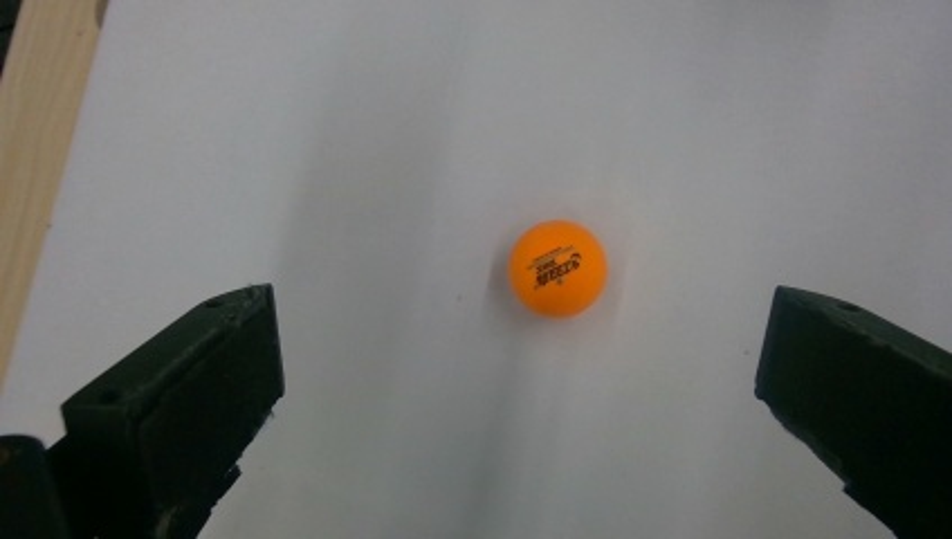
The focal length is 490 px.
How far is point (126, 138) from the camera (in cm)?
27.5
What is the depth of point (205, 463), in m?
0.066
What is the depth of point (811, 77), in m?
0.213
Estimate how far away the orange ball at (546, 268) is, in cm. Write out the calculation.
Physical span: about 3.8 cm
Edges: (510, 268), (607, 268)
Apparent span = 607 - 510 = 97 px
Distance = focal length * physical span / apparent span = 490 * 3.8 / 97 = 19.2 cm
